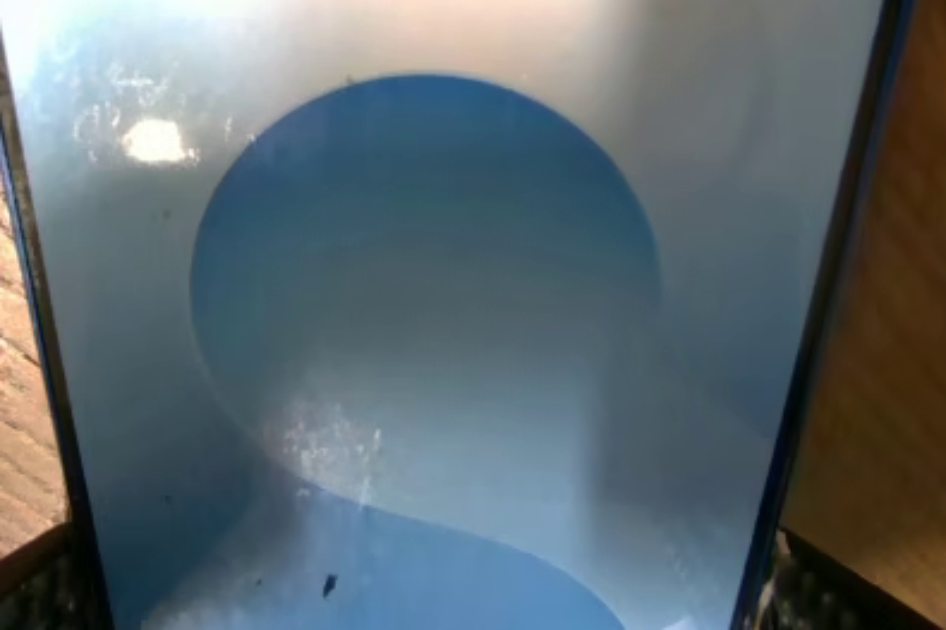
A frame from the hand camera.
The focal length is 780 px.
Q: Give me the range from the camera to the phone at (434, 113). Roughly is fine.
A: roughly 0.07 meters
Q: Identify whether the end effector should move up or down in the wrist image to point at the phone.
A: up
